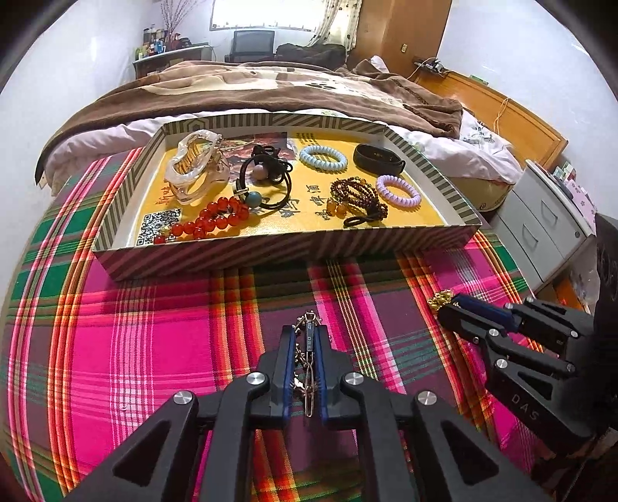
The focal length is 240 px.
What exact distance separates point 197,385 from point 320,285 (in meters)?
0.100

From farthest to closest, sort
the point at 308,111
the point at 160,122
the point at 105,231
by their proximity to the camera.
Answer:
the point at 308,111 > the point at 160,122 > the point at 105,231

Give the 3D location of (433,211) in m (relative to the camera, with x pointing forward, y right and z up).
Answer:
(0.237, 0.145, 0.067)

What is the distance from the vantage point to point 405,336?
14.5 cm

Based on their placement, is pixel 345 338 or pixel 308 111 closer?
pixel 345 338

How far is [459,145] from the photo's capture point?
653 millimetres

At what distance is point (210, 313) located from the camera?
0.444ft

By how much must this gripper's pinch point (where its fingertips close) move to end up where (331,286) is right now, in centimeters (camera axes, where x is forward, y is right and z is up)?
(3.0, 1.7, 2.4)

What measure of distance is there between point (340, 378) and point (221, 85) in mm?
995

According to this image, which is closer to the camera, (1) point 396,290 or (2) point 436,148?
(1) point 396,290

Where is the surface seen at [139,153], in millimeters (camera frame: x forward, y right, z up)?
(243, -235, 164)

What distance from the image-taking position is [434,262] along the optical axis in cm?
19.1

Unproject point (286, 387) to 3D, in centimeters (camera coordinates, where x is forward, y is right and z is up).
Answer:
(7.7, -0.7, -4.1)

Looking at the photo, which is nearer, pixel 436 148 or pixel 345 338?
pixel 345 338

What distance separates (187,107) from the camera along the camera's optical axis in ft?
1.498

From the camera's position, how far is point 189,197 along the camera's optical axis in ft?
0.563

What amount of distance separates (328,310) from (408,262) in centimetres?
8.5

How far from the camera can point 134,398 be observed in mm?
94

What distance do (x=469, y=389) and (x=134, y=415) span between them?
21.6cm

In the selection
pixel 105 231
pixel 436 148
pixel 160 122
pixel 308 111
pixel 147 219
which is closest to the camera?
pixel 105 231

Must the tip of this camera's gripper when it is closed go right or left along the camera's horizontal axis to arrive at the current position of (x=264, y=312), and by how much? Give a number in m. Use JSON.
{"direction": "left", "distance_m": 0.026}

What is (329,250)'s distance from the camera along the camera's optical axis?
0.160 m

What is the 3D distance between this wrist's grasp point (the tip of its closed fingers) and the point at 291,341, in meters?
0.028

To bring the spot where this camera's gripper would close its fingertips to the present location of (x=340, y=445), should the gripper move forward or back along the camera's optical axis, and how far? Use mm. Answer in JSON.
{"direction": "back", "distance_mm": 30}

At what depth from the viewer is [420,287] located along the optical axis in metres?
0.171

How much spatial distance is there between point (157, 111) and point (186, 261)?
59.7 centimetres

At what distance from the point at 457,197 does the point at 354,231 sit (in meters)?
0.158
